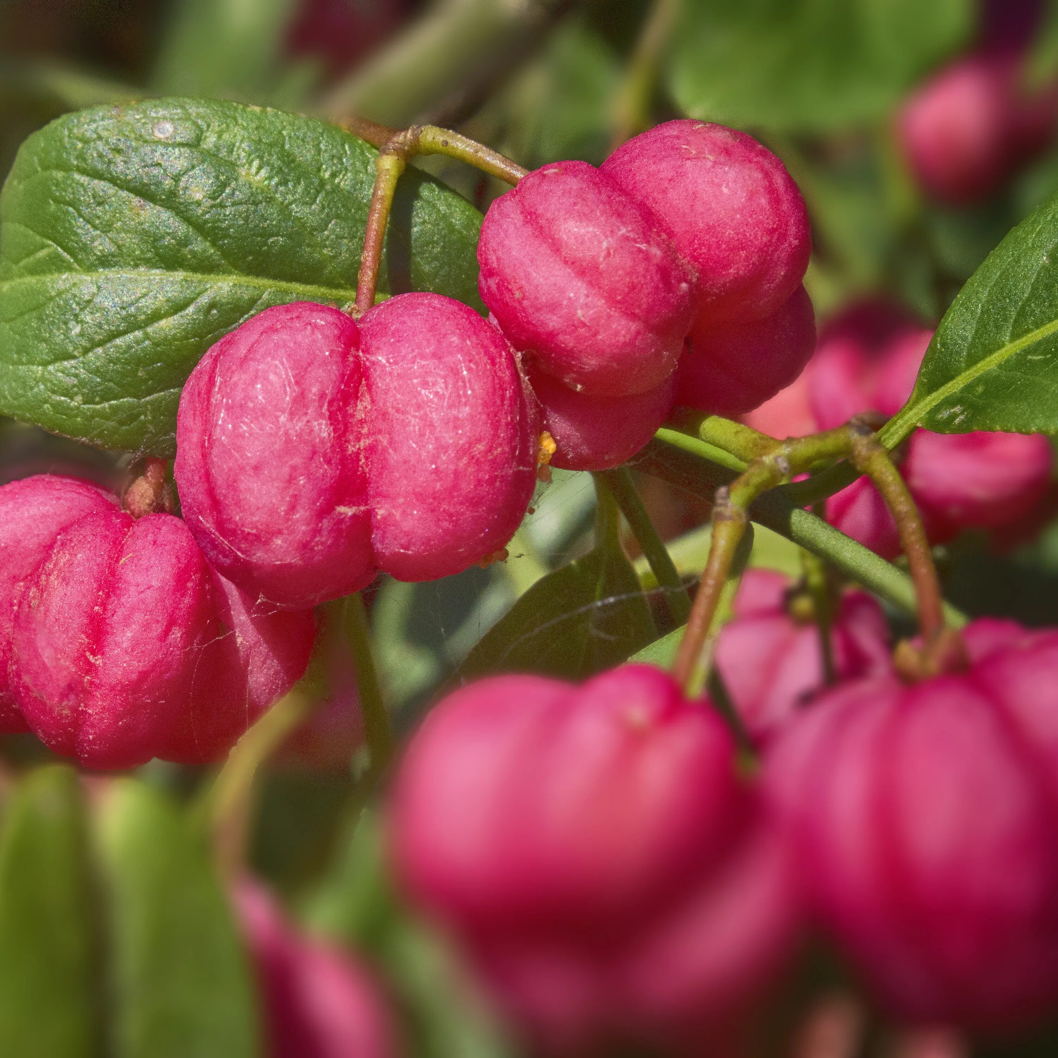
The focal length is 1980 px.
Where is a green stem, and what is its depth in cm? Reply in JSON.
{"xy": [258, 749], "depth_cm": 7.8}
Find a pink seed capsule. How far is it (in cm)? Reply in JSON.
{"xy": [596, 856], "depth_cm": 6.0}
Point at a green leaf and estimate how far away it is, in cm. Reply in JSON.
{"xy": [569, 621], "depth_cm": 8.5}
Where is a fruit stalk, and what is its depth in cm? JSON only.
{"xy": [905, 524], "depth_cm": 7.6}
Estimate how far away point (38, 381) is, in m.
0.094
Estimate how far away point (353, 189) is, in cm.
9.6
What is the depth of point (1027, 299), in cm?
9.6
